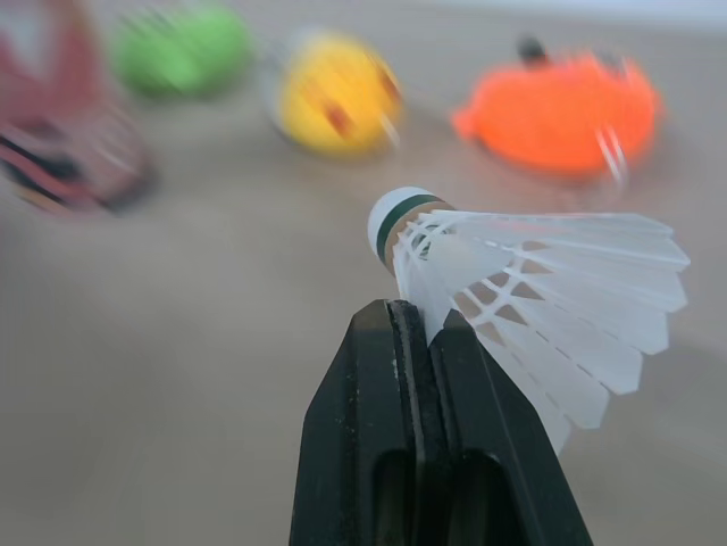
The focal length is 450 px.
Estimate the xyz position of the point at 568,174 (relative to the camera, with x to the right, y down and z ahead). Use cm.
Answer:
(9.7, -4.7, 21.2)

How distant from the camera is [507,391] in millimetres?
65

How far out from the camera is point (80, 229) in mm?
211

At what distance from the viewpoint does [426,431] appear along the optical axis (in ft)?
0.198

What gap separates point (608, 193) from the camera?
0.199 m

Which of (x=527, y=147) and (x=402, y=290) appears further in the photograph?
(x=527, y=147)

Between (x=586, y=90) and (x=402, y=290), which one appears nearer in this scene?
(x=402, y=290)

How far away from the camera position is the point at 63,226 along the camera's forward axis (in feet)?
0.699

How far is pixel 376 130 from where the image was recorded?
0.236 meters

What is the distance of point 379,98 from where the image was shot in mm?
231

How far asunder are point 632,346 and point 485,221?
0.185 feet

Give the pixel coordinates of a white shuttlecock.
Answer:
(534, 286)

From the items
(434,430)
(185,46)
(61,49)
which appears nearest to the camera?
(434,430)

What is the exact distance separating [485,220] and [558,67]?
142 mm

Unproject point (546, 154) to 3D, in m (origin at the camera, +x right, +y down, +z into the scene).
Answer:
(0.086, -0.056, 0.210)

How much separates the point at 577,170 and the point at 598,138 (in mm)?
16

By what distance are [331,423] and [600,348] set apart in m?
0.090

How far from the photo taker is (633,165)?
21.3 centimetres
